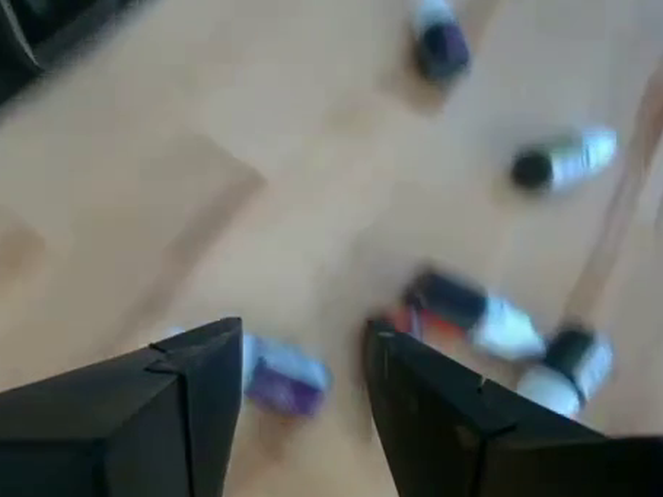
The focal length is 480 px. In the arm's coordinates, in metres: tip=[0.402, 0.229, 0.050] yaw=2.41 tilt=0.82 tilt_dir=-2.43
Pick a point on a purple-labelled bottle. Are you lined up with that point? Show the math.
Purple-labelled bottle: pixel (284, 381)
Where the gripper would land if lowered straight down: (283, 372)
Offset right in the image ≈ 0.001 m
Offset up in the image ≈ -0.002 m
Image right, in the arm's axes = (cos(yaw), sin(yaw)) = (cos(2.41), sin(2.41)) = (-0.744, 0.668)
Image up, in the arm's axes = (-sin(yaw), cos(yaw)) = (-0.668, -0.744)
Move = offset right * image right + offset up * image up = 0.001 * (-0.744, 0.668) + (-0.002) * (-0.668, -0.744) = (0.001, 0.002) m
Target = tip + move = (0.402, 0.229) + (0.001, 0.002) = (0.403, 0.231) m
Distance to move = sqrt(0.001^2 + 0.002^2) = 0.002 m
Lined up (within 0.02 m)? 0.002 < 0.02, so yes
